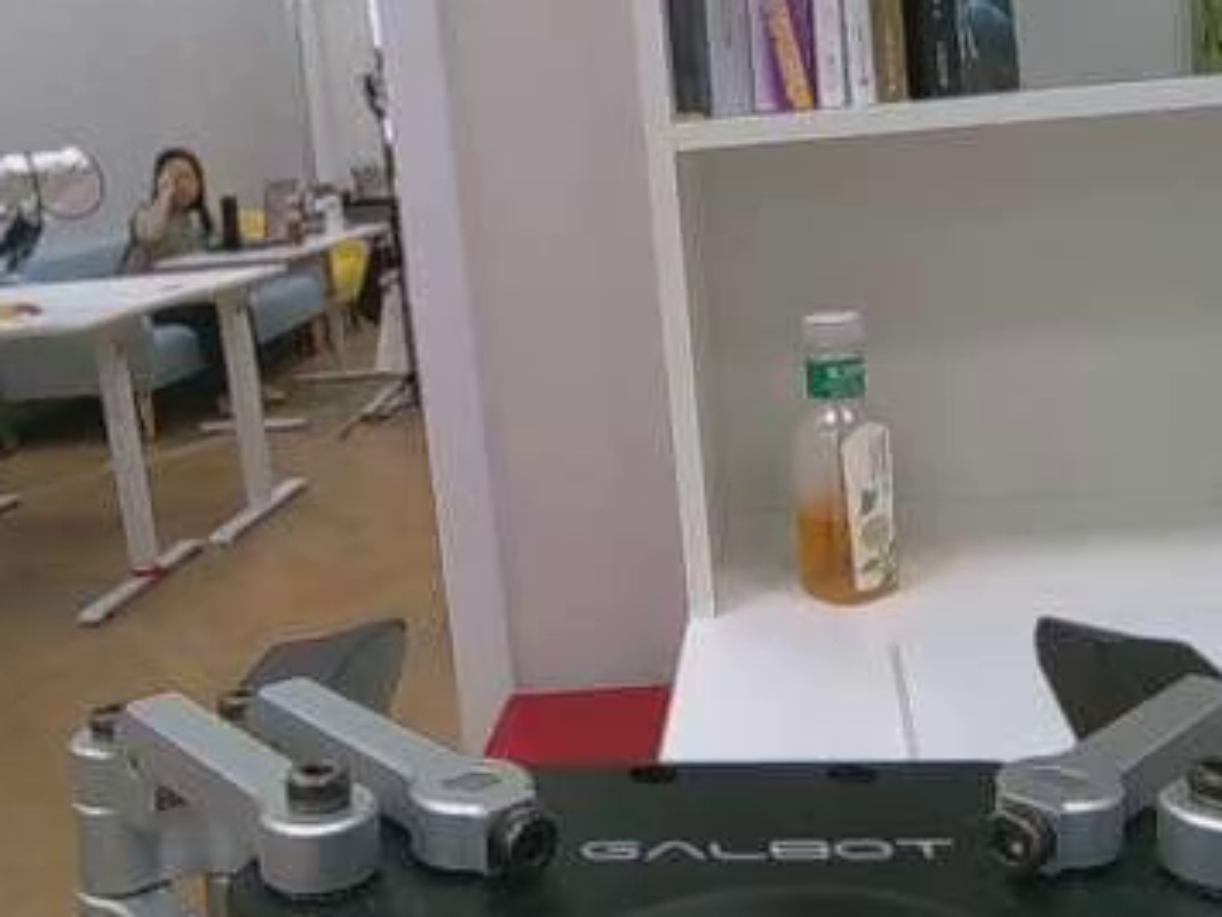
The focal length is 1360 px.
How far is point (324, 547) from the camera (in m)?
3.71
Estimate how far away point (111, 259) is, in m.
5.04
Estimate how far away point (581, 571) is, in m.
1.21
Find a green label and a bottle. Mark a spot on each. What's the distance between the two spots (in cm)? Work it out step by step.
Green label: at (835, 382), depth: about 93.1 cm
Bottle: at (842, 455), depth: about 92.3 cm
Difference across the image: about 4.9 cm
Depth difference = 93.1 - 92.3 = 0.8 cm
Straight-line distance = sqrt(difference across the image^2 + depth difference^2) = sqrt(4.9^2 + 0.8^2) = 5.0 cm
